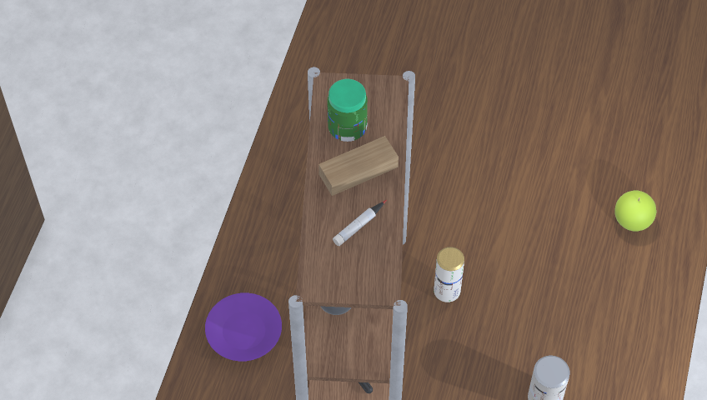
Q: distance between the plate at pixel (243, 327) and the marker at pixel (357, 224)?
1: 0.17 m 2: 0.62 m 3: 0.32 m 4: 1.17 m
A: 2
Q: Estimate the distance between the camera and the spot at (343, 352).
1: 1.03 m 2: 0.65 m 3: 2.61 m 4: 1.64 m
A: 3
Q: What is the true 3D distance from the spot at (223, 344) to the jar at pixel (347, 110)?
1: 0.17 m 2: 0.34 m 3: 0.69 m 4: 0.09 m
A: 3
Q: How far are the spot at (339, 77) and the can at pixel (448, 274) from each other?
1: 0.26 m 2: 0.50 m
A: 2
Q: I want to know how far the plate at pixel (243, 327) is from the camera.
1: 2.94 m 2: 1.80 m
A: 1
